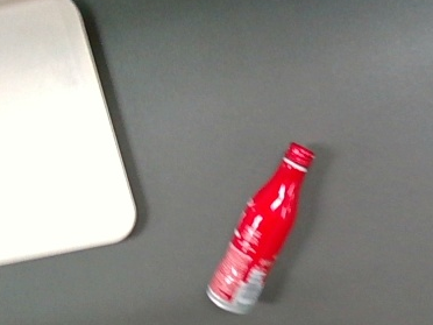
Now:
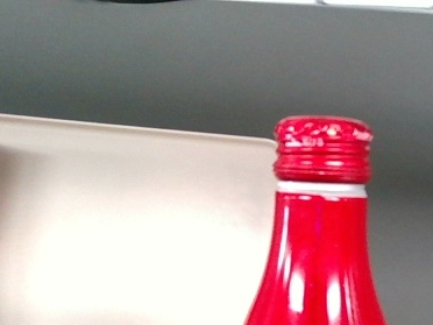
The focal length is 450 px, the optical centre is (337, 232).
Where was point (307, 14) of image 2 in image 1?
out of view
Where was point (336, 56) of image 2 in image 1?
out of view
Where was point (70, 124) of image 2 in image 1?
out of view
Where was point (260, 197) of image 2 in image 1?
[61, 52]
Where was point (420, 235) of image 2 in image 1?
[226, 41]
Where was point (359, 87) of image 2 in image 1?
out of view
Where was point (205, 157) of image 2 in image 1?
out of view
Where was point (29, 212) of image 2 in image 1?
out of view
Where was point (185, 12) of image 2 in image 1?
out of view
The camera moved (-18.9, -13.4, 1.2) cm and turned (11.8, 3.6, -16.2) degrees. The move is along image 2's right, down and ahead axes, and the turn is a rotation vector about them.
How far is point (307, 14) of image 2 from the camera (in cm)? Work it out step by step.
Same point in image 1: out of view, so can't triangulate
Estimated depth ≈ 48.1 cm
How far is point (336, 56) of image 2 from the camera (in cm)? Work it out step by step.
Same point in image 1: out of view, so can't triangulate
Estimated depth ≈ 48.2 cm
